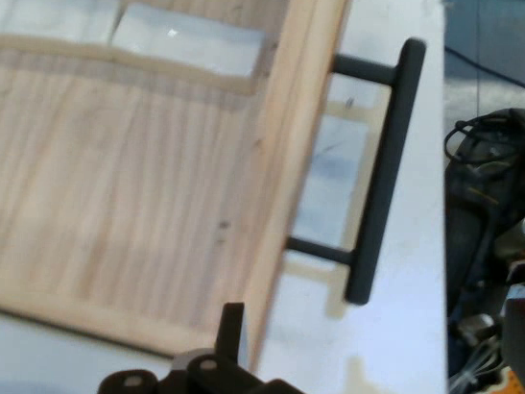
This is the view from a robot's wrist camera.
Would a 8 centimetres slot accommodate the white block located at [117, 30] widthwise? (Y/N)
Y
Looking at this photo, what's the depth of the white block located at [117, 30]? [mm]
Its depth is about 416 millimetres.
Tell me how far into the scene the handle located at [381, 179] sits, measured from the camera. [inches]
The camera is 14 inches from the handle located at [381, 179].
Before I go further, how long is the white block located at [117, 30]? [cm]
around 11 centimetres
